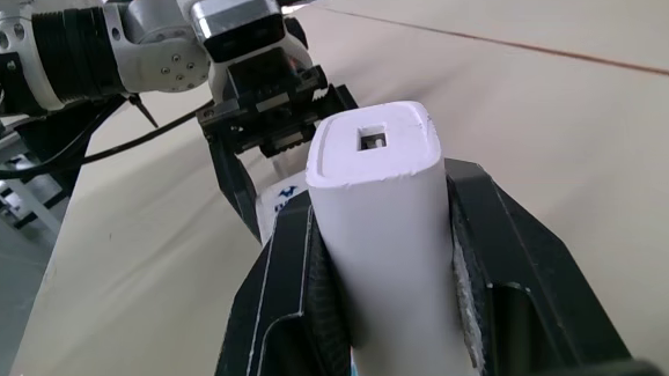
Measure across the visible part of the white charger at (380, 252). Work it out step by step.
Real span ~ 1.9 cm
Opposite edges: (334, 261), (452, 239)
Apparent span = sqrt((452 - 334)**2 + (261 - 239)**2) = 120 px
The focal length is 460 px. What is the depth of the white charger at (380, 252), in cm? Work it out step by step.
Depth = focal length * real span / apparent span = 460 * 1.9 / 120 = 7.3 cm
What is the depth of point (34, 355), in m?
0.26
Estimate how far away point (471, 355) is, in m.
0.08
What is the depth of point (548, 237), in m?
0.06
